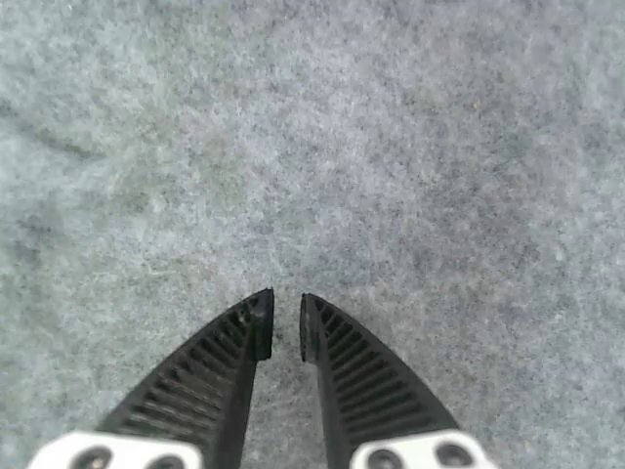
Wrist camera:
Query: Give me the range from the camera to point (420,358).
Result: In camera coordinates, point (420,358) has a depth of 14.6 centimetres.
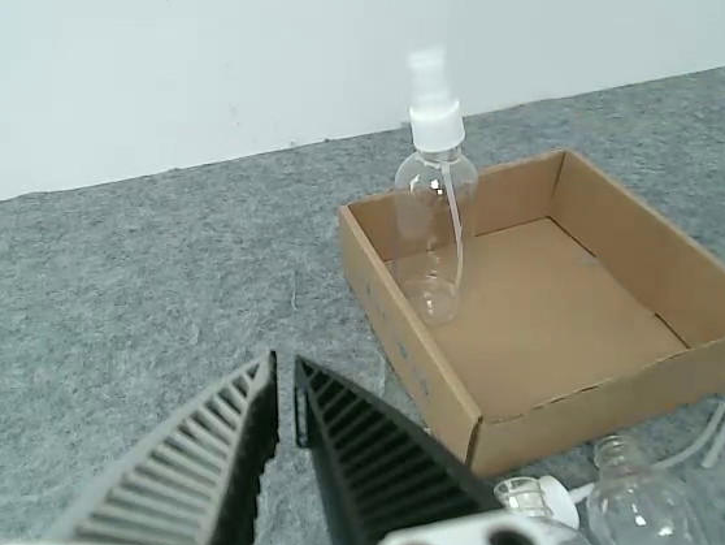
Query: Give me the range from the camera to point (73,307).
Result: In camera coordinates, point (73,307) has a depth of 43.1 centimetres.
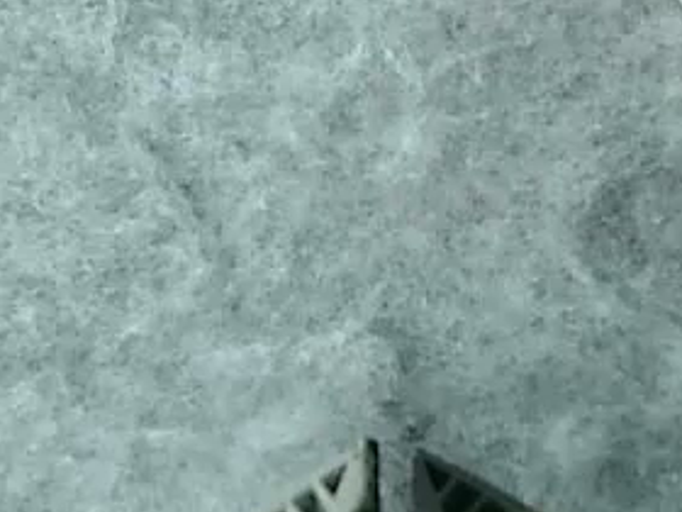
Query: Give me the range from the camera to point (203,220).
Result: In camera coordinates, point (203,220) has a depth of 16.3 centimetres.
